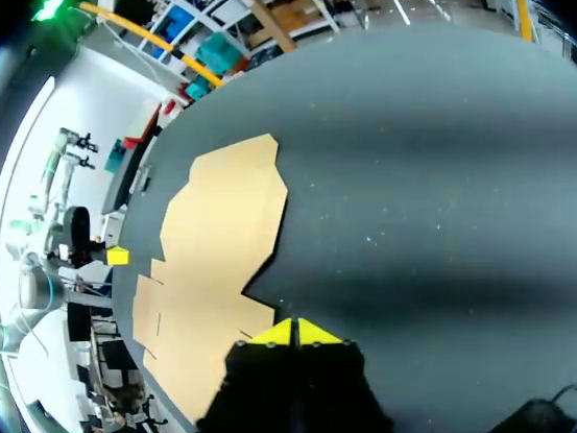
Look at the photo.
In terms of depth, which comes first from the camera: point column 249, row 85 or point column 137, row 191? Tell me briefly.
point column 249, row 85

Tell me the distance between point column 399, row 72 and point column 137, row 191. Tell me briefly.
Around 0.769 metres, point to point.

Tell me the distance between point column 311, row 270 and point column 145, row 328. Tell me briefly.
Looks like 0.355 metres.

